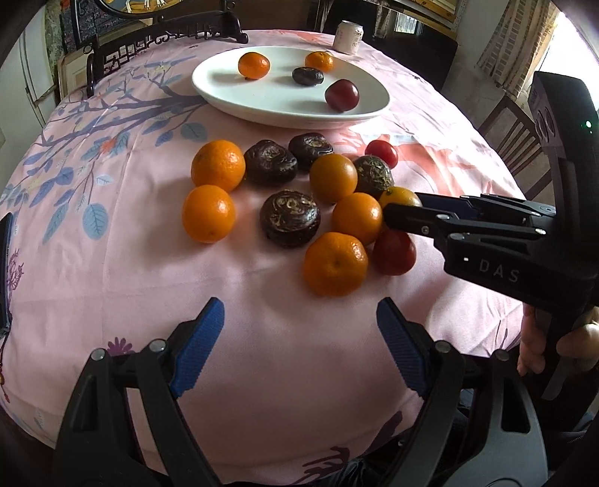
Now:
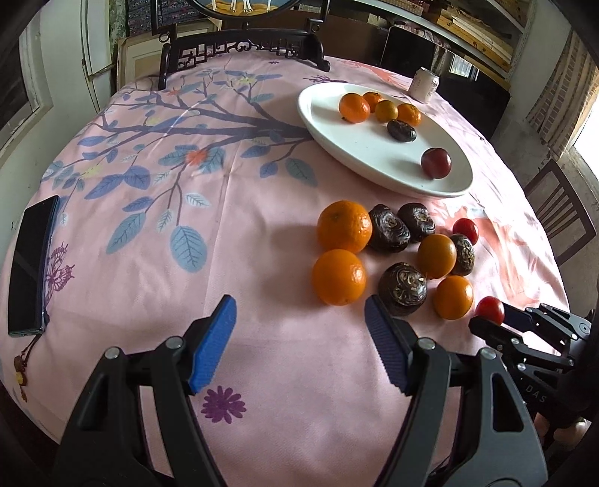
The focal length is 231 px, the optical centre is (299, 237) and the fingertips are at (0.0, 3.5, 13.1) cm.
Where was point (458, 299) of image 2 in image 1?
[360, 217]
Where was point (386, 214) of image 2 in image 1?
[267, 147]
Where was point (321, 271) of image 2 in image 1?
[184, 208]
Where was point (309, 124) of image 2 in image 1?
[198, 88]
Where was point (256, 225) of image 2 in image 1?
[147, 187]
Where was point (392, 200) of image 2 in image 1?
[285, 137]
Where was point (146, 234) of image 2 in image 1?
[68, 219]
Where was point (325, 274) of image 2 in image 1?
[189, 212]
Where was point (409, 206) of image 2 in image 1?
[301, 136]
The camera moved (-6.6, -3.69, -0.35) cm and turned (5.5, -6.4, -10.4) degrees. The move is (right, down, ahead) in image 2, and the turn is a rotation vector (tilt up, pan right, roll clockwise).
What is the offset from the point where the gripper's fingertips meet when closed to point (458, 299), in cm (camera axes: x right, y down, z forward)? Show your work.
Same point in image 1: (360, 217)
Lens distortion: too large to triangulate
Estimated depth ≈ 13.8 cm
Right of the camera ≈ 12.0 cm
Down from the camera ≈ 4.6 cm
Offset = (right, down, depth) − fingertips = (12.0, 4.6, 13.8) − (0.0, 3.5, 13.1) = (12.0, 1.1, 0.7) cm
Between the fingers? no
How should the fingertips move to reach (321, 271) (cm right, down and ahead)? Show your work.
Same point in image 1: (184, 208)
Lens distortion: too large to triangulate
Estimated depth ≈ 14.1 cm
Right of the camera = (x − centre x) × depth / focal length = (321 − 299) × 14.1 / 231 = 1.3 cm
Down from the camera = (y − centre y) × depth / focal length = (271 − 237) × 14.1 / 231 = 2.1 cm
Offset = (right, down, depth) − fingertips = (1.3, 2.1, 14.1) − (0.0, 3.5, 13.1) = (1.3, -1.4, 1.0) cm
Between the fingers? maybe
